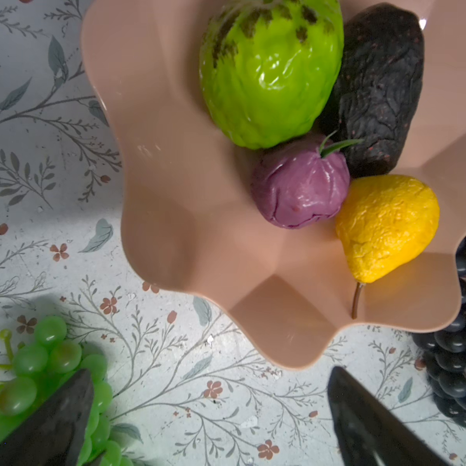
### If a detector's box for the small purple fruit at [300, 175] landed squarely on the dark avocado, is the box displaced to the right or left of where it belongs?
Right.

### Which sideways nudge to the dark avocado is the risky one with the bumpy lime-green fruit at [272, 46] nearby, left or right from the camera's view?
Left.

